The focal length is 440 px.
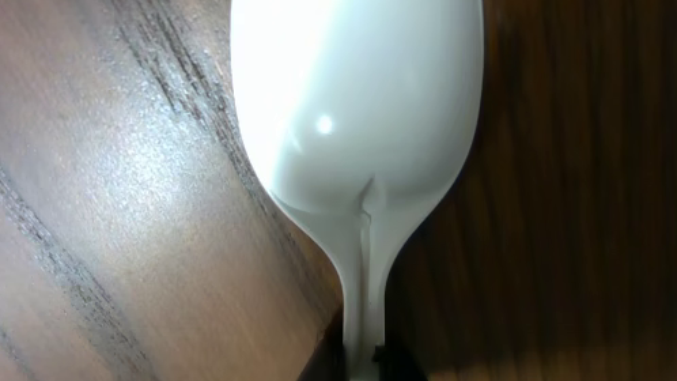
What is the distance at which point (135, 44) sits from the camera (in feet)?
0.23

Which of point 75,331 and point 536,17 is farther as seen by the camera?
point 75,331

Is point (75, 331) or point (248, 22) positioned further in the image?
point (75, 331)

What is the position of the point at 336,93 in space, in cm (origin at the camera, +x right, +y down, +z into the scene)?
(0.0, -1.5, 6.9)

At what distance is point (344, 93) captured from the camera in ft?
0.23

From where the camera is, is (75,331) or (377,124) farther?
(75,331)

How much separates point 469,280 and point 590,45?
4.6 cm

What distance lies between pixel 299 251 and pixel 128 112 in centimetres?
3.8

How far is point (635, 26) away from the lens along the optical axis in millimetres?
65

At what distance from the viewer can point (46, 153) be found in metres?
0.08

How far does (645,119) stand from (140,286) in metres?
0.10

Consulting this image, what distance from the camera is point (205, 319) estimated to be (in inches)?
3.63

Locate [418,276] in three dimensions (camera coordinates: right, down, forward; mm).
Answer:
(16, 17, 85)

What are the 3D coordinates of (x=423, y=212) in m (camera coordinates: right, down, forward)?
(0.015, 0.004, 0.078)

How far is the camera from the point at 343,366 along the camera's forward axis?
0.09 meters

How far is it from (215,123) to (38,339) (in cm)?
6.6

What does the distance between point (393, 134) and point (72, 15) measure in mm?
51

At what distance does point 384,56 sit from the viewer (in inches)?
2.60

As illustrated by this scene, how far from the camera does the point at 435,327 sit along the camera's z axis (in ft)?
0.30

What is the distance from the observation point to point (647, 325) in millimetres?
89

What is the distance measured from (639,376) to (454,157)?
2.81 inches
